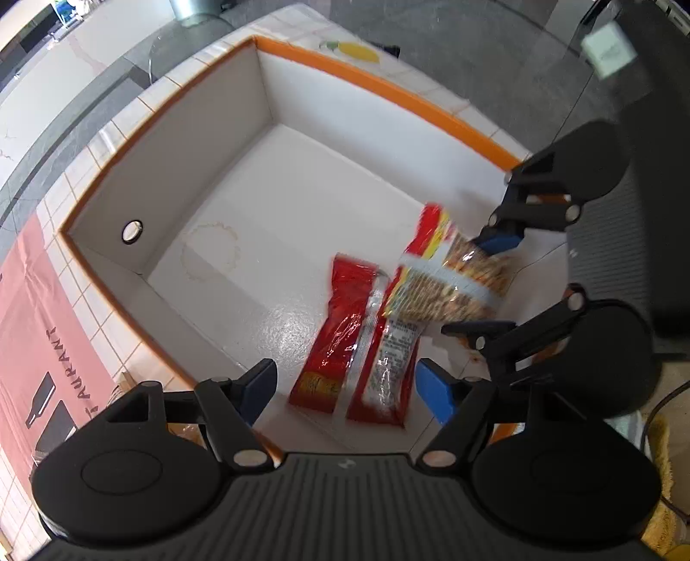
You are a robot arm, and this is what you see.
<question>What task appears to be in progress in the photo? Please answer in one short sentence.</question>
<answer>Packaged items appear to be being placed into or removed from an open container.</answer>
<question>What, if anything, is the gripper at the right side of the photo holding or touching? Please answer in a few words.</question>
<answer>A partly transparent snack packet</answer>
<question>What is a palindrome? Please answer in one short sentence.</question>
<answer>A palindrome is a word or phrase that reads the same forwards and backwards.</answer>
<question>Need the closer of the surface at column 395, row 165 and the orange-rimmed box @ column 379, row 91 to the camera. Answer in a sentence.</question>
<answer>That's the orange-rimmed box @ column 379, row 91.</answer>
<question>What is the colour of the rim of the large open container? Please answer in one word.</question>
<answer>Orange</answer>
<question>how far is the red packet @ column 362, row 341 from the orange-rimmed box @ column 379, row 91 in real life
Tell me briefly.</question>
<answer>~18.6 centimeters</answer>
